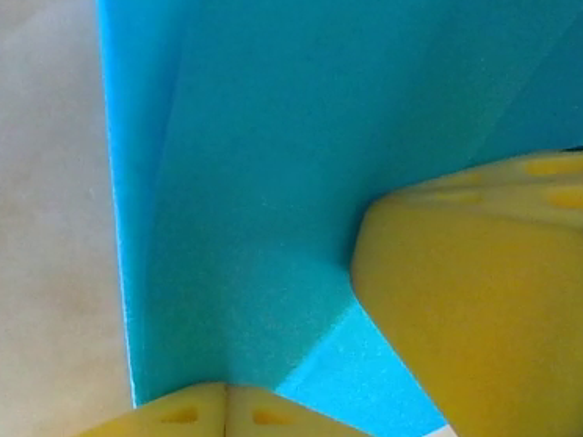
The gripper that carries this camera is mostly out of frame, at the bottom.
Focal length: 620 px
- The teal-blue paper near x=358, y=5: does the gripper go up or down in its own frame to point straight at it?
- Up
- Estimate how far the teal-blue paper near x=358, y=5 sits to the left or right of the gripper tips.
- 1.7cm right
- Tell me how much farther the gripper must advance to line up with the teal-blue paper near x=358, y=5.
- About 1.3cm
